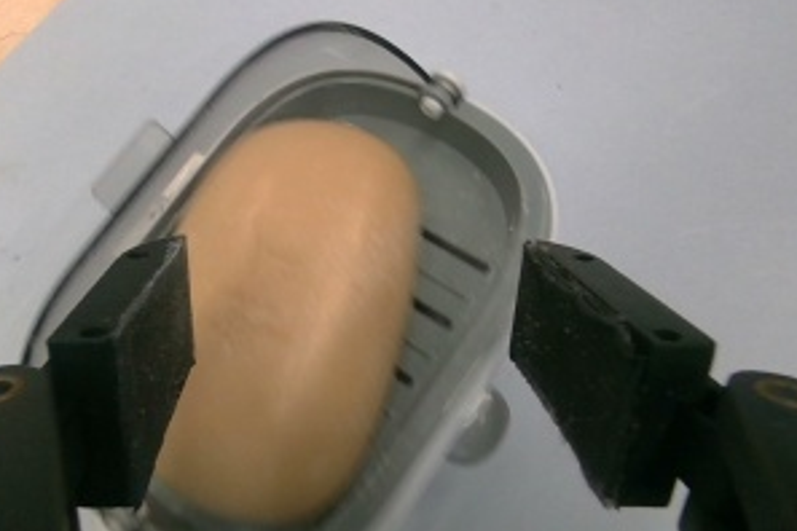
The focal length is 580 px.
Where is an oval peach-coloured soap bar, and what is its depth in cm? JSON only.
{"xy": [256, 398], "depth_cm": 12.7}
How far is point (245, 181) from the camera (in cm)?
14.0
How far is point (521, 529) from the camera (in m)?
0.165
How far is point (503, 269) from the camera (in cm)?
13.9
